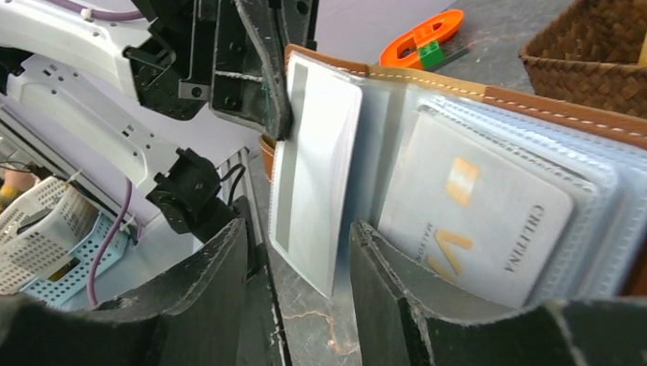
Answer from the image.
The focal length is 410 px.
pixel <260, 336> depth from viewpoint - 41.8 cm
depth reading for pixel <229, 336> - 10.0 cm
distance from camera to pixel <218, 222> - 54.8 cm
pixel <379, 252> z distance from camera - 10.8 cm
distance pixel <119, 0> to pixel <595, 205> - 77.5 cm
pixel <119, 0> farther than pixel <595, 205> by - 57.8 cm
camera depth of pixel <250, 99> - 21.2 cm
